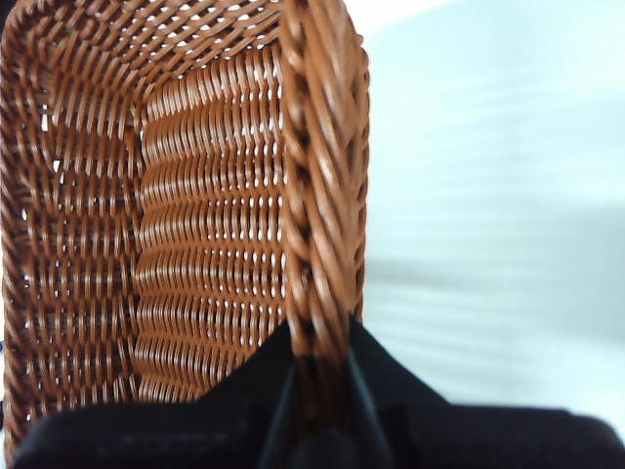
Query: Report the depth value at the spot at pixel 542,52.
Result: Approximately 10.3 in.
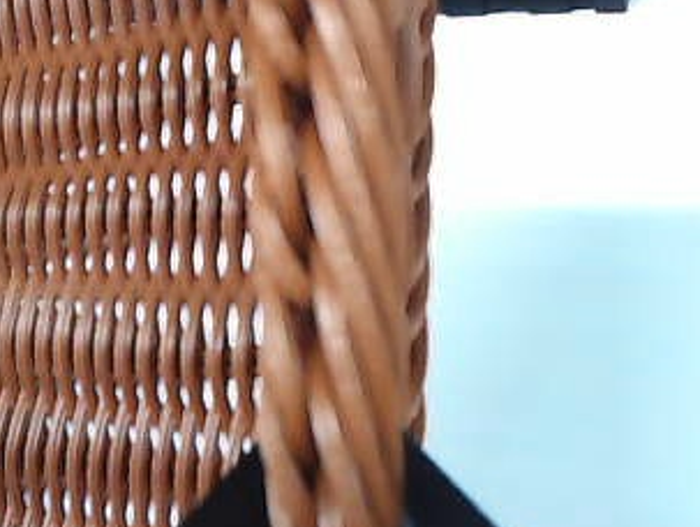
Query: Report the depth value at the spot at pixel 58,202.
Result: Approximately 8.8 in.
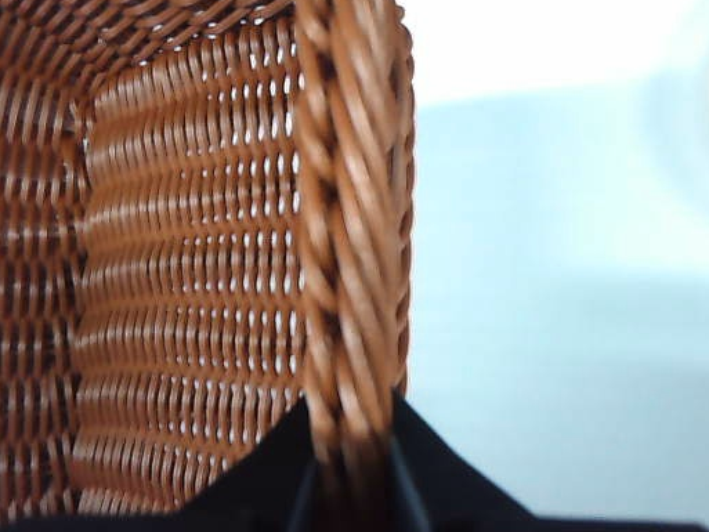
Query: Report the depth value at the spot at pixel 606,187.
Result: Approximately 12.9 in.
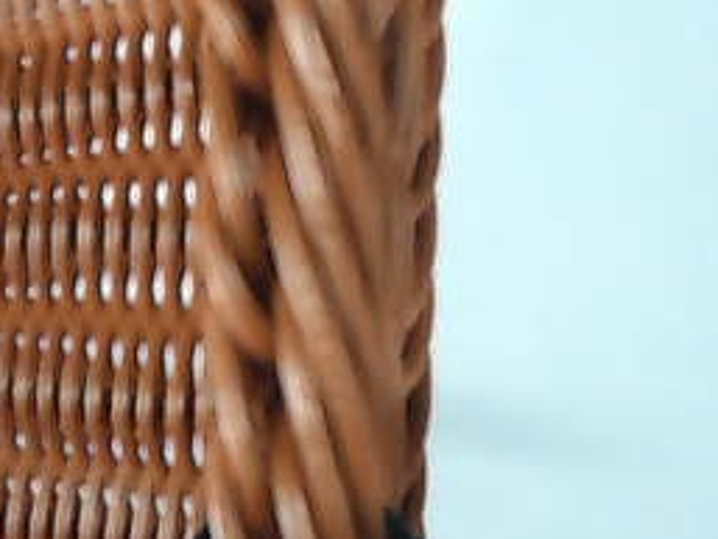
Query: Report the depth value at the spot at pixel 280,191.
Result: Approximately 4.0 in.
